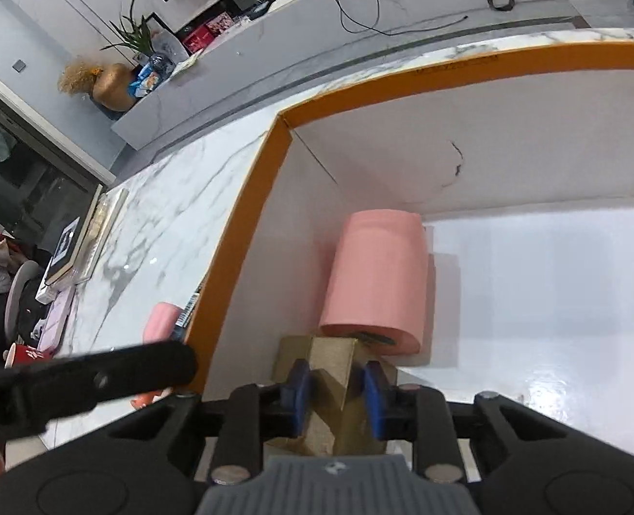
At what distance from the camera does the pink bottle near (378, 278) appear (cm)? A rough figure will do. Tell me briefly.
The pink bottle near (378, 278) lies at roughly 18 cm from the camera.
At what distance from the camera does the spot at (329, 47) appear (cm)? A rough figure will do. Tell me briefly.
The spot at (329, 47) lies at roughly 149 cm from the camera.
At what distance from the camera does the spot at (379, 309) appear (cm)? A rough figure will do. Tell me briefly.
The spot at (379, 309) lies at roughly 17 cm from the camera.
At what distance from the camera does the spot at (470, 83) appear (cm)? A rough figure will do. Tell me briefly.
The spot at (470, 83) lies at roughly 14 cm from the camera.
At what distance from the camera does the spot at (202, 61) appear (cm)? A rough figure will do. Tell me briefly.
The spot at (202, 61) lies at roughly 169 cm from the camera.
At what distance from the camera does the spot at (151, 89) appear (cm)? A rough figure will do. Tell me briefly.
The spot at (151, 89) lies at roughly 196 cm from the camera.
